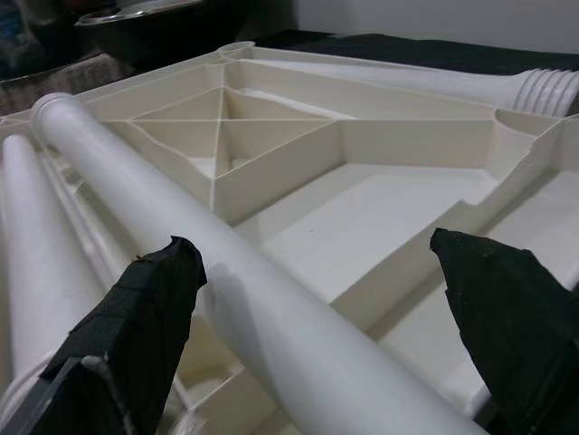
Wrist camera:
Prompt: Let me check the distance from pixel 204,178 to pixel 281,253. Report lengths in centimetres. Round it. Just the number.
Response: 7

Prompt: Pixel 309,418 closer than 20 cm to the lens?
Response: yes

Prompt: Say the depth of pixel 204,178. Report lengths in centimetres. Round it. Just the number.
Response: 21

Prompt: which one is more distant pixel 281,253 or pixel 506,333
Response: pixel 281,253

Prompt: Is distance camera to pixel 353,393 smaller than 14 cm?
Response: yes

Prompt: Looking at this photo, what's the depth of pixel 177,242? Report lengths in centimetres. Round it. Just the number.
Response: 9

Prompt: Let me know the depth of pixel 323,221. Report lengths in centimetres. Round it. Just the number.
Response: 19

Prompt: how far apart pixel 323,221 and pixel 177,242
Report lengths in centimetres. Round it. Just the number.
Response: 11

